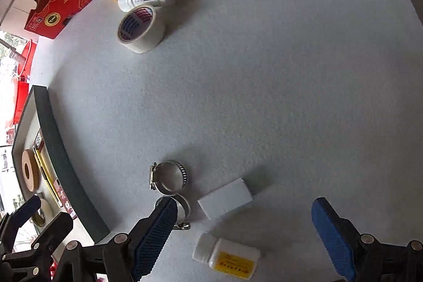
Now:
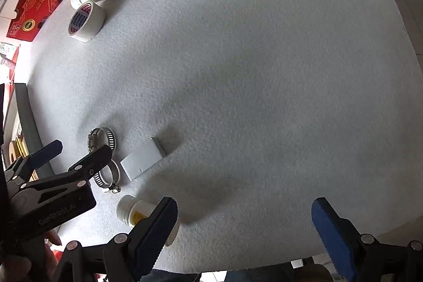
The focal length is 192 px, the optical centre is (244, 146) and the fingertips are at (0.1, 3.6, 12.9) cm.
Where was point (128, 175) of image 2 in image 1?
[206, 214]
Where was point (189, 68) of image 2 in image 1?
[281, 110]
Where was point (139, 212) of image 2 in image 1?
[226, 252]
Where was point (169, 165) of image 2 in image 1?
[256, 206]
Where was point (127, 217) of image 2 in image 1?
[208, 258]
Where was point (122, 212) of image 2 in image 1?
[203, 252]
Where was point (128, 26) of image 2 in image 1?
[202, 47]
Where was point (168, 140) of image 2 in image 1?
[256, 182]
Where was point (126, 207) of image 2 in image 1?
[208, 247]
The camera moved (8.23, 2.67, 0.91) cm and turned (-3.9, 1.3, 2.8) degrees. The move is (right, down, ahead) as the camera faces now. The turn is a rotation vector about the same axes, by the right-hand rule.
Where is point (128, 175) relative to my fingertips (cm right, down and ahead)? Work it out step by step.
Match in image 1: (206, 214)
Lens distortion: too large to triangulate
Depth by eye ≈ 18.1 cm
Right of the camera ≈ -12.8 cm
Down from the camera ≈ 3.1 cm
Offset = (right, down, depth) - fingertips = (-12.8, 3.1, 18.1) - (0.1, 3.6, 12.9) = (-12.9, -0.5, 5.2) cm
Between the fingers? no
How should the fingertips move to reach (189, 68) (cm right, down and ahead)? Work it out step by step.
Match in image 1: (281, 110)
Lens distortion: too large to triangulate
Depth by eye ≈ 16.5 cm
Right of the camera ≈ -5.2 cm
Down from the camera ≈ -7.4 cm
Offset = (right, down, depth) - fingertips = (-5.2, -7.4, 16.5) - (0.1, 3.6, 12.9) = (-5.3, -11.0, 3.6) cm
Between the fingers? no
